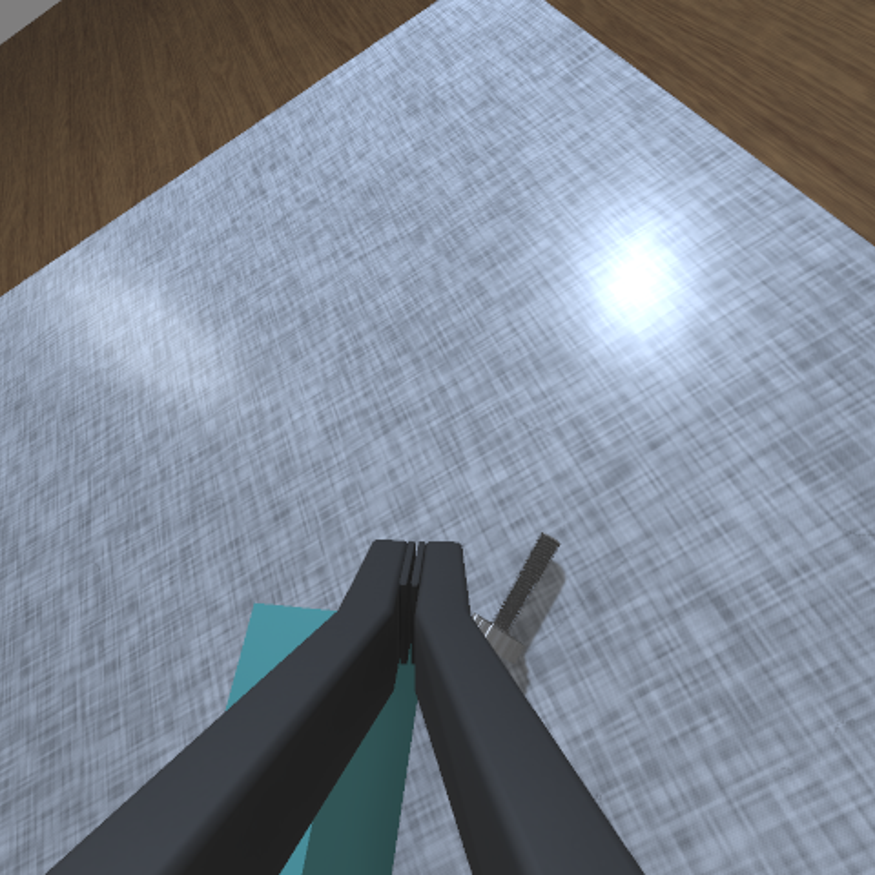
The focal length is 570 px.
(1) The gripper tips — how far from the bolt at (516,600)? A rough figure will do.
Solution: approx. 0.11 meters
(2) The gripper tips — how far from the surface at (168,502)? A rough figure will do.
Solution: approx. 0.27 meters
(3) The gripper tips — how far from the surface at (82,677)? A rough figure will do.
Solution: approx. 0.28 meters
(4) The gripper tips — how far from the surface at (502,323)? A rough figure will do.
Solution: approx. 0.21 meters
